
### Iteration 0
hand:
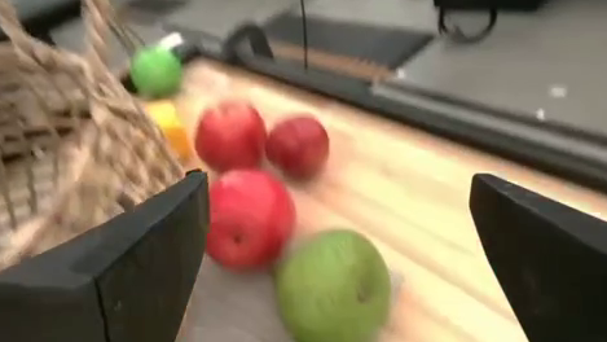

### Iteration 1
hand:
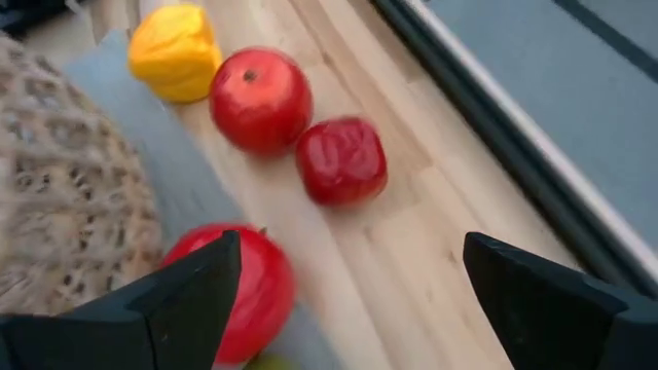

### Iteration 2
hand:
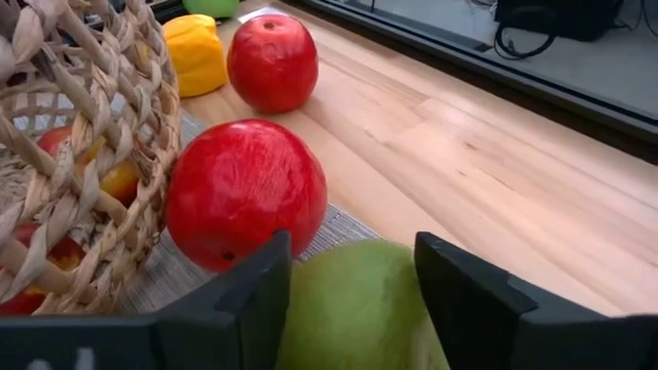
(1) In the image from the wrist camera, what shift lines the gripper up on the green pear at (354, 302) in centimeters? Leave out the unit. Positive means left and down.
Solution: 0.3, 0.8
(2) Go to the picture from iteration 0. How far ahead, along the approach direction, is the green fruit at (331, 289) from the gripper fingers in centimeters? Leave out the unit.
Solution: 10.5
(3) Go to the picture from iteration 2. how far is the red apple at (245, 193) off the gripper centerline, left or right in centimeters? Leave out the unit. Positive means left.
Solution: 4.5
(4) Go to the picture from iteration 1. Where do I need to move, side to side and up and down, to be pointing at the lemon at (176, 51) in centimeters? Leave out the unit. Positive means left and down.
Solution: 13.8, -6.4
